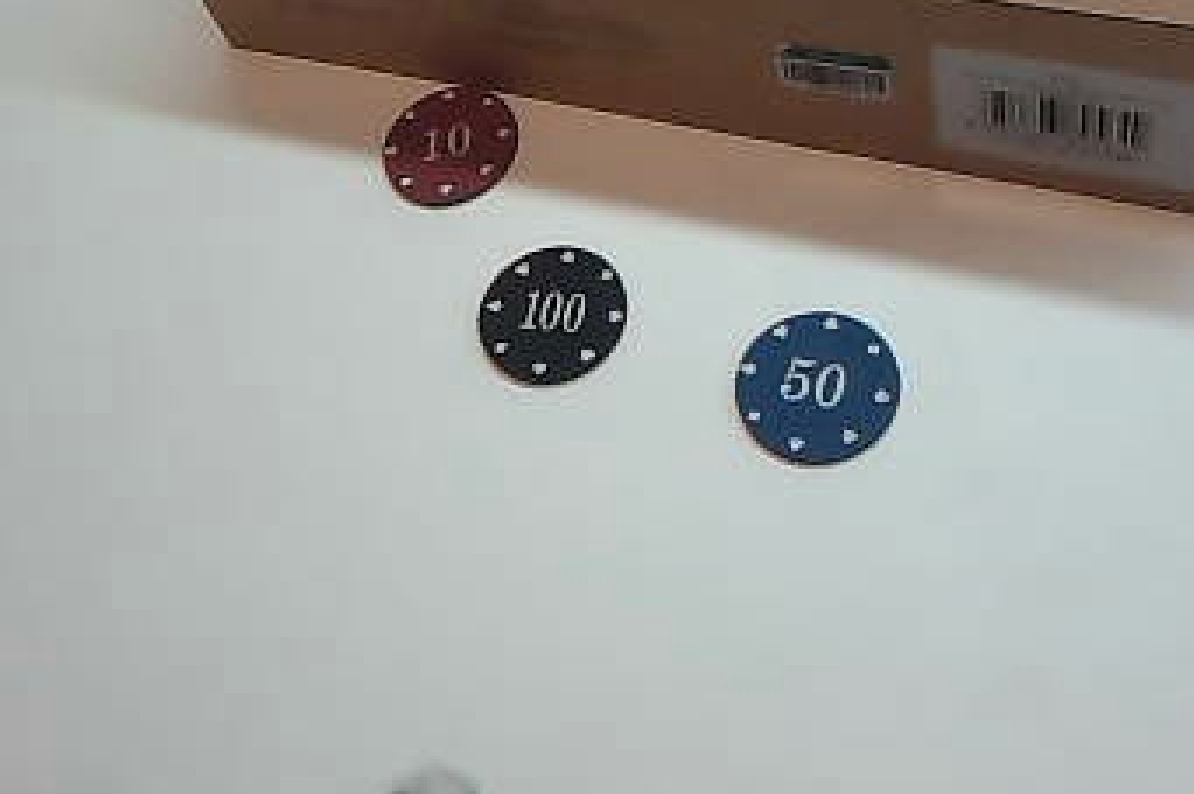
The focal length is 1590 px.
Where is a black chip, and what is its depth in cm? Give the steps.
Position in the image: (554, 309)
Edge pixels: (481, 316), (625, 316)
Apparent size = 625 - 481 = 144 px
Actual size: about 3.7 cm
Distance = focal length * actual size / apparent size = 1590 * 3.7 / 144 = 40.9 cm
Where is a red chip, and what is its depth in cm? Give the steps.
Position in the image: (456, 138)
Edge pixels: (383, 146), (516, 146)
Apparent size = 516 - 383 = 133 px
Actual size: about 3.8 cm
Distance = focal length * actual size / apparent size = 1590 * 3.8 / 133 = 45.4 cm
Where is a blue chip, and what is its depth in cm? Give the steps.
Position in the image: (821, 379)
Edge pixels: (737, 388), (898, 388)
Apparent size = 898 - 737 = 161 px
Actual size: about 3.7 cm
Distance = focal length * actual size / apparent size = 1590 * 3.7 / 161 = 36.5 cm
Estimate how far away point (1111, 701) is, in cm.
32.1
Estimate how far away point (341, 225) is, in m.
0.43
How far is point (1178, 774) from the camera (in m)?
0.31
